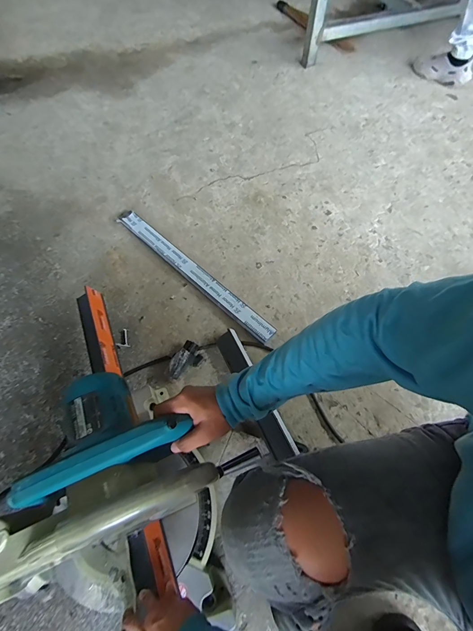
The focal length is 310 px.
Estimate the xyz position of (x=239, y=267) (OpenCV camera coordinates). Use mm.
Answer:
(11, -149, 976)

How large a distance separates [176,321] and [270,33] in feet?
6.145

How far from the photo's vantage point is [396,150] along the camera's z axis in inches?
49.18

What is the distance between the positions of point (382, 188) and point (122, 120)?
1.118 meters

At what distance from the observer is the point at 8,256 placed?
3.215 ft

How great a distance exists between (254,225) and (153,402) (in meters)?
0.659

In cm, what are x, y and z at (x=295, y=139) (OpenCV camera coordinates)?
(24.1, -72.5, 128.8)

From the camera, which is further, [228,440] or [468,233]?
[468,233]

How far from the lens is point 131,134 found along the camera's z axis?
1.315 meters

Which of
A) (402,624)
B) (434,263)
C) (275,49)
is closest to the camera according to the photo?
(402,624)

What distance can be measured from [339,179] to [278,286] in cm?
54.1

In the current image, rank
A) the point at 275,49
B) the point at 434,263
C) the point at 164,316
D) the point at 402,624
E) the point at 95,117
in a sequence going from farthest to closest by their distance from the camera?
1. the point at 275,49
2. the point at 95,117
3. the point at 434,263
4. the point at 164,316
5. the point at 402,624

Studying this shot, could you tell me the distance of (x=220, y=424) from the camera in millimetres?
430

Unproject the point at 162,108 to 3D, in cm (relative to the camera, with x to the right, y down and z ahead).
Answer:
(-33.2, -92.8, 140.6)

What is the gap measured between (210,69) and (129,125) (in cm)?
56.1

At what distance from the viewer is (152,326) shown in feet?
2.859

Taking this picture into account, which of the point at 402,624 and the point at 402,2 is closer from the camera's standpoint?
the point at 402,624

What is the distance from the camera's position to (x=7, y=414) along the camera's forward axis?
0.761 metres

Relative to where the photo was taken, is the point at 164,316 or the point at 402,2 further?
the point at 402,2

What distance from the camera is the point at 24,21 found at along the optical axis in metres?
1.759

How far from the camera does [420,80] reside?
4.881 ft

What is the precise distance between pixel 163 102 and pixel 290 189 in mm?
799

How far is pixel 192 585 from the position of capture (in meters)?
0.562
